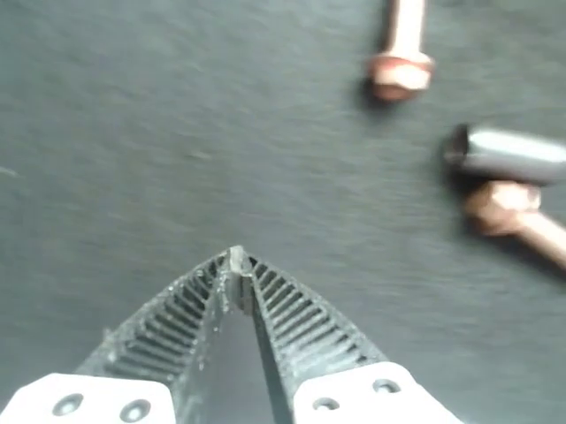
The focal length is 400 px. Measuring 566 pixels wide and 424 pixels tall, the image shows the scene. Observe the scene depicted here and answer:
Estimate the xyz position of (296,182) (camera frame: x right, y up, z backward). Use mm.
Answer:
(5, 10, -136)

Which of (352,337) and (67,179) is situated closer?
(352,337)

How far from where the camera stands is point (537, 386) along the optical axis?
0.142m

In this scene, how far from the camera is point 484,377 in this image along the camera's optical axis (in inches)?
5.52

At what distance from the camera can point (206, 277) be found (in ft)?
0.372

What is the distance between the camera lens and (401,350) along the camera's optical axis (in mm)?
137

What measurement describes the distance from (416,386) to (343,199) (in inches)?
2.87

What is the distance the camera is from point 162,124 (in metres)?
0.132

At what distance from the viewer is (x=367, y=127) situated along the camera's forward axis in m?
0.139

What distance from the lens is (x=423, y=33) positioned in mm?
142

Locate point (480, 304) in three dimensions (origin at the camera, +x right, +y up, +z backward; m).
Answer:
(0.069, -0.033, -0.141)

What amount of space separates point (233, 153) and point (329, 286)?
0.055 metres

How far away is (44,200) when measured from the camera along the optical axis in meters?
0.127

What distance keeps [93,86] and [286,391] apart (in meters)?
0.112

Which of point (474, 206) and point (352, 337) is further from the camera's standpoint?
point (474, 206)

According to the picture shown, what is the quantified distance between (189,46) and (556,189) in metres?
0.140

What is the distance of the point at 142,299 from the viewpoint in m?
0.129

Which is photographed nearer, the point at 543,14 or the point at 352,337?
the point at 352,337

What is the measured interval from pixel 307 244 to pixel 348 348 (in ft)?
0.172

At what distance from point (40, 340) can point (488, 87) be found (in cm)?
17.3

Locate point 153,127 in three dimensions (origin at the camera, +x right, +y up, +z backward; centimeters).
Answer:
(-4.2, 2.7, -13.2)
